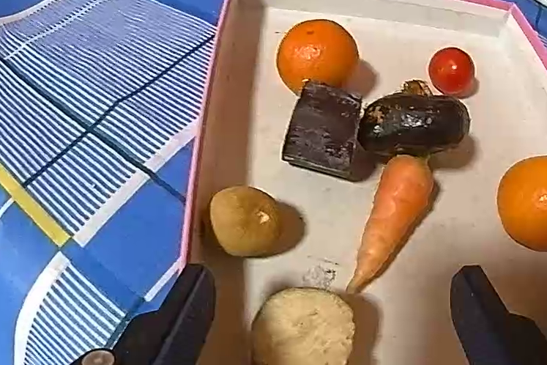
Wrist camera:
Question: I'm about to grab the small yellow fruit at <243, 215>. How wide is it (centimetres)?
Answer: A gripper closing on the small yellow fruit at <243, 215> needs an opening of about 2.5cm.

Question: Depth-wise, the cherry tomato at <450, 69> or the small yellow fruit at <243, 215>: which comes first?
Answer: Between the cherry tomato at <450, 69> and the small yellow fruit at <243, 215>, the one that comes first in depth is the small yellow fruit.

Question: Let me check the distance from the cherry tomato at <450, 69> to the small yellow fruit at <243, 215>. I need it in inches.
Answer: The Euclidean distance from the cherry tomato at <450, 69> to the small yellow fruit at <243, 215> measures 5.5in.

